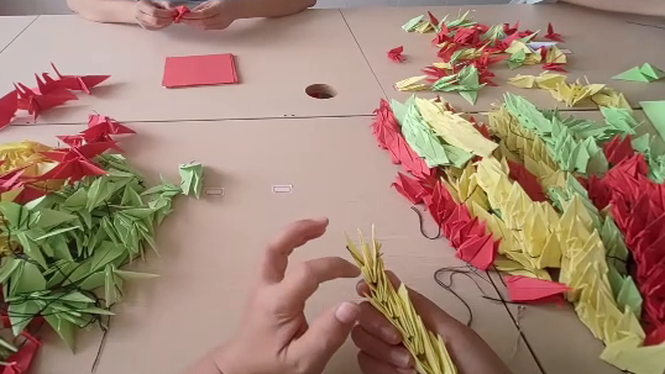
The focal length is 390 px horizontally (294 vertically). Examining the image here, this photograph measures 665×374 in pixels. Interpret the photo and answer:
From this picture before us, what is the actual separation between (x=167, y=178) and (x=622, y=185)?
0.52m

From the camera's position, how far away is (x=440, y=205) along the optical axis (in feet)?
1.51

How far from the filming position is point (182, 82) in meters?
0.61

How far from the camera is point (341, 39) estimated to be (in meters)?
0.77

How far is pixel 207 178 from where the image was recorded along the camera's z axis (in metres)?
0.48

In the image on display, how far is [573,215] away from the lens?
0.43m

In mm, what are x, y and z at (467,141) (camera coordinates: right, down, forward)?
(148, -73, 478)

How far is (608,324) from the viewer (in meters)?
0.41

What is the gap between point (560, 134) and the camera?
0.55 m

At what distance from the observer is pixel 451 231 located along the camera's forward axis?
1.481 ft

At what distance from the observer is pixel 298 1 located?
0.82 m

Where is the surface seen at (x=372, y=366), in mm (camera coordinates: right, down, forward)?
(21, 154, 295)

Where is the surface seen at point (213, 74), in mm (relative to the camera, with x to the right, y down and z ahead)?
(-207, -262, 626)

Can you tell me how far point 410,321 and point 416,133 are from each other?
1.018 feet

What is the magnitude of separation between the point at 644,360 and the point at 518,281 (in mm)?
100
